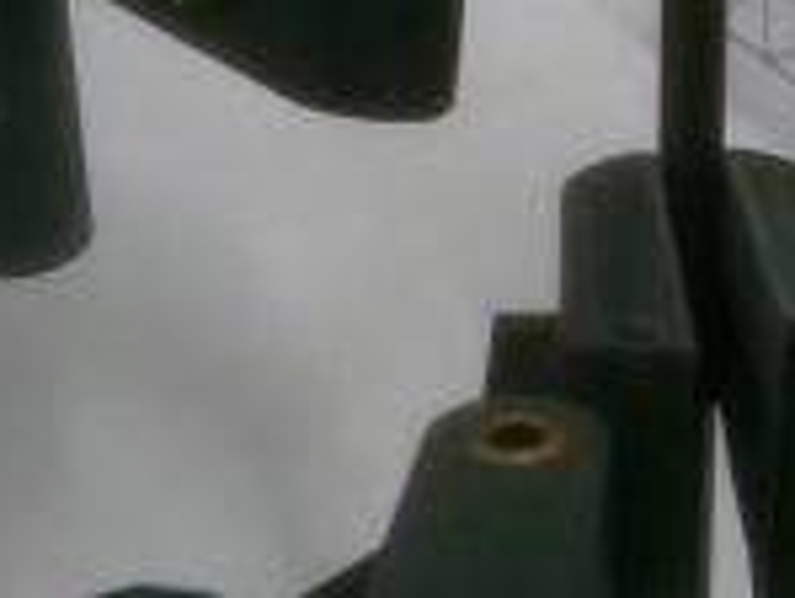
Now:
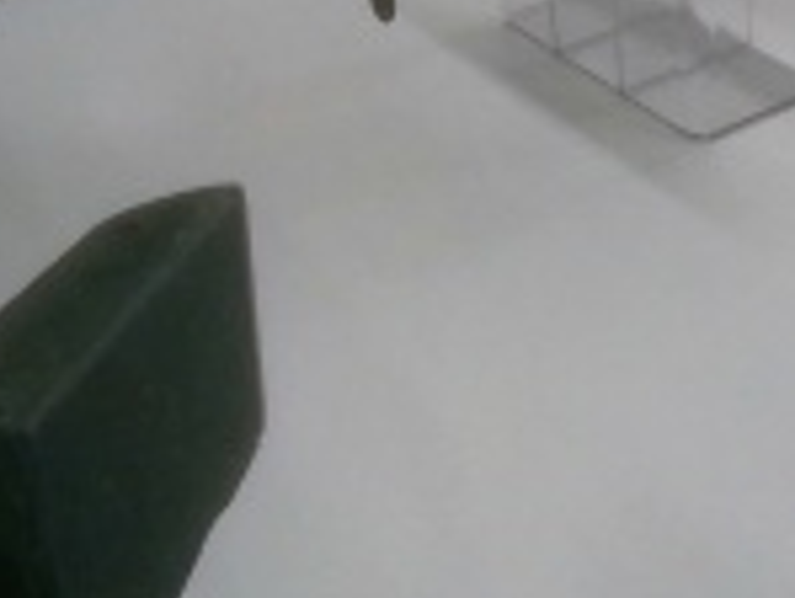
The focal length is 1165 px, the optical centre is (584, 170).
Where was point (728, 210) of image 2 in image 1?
out of view
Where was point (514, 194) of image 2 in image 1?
hidden
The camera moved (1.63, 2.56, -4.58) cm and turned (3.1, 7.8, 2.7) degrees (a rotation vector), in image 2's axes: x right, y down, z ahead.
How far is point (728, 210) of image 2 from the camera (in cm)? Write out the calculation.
Same point in image 1: out of view, so can't triangulate
Depth ≈ 34.5 cm
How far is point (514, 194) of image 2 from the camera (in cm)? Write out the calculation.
Same point in image 1: hidden, so can't triangulate
Depth ≈ 35.9 cm
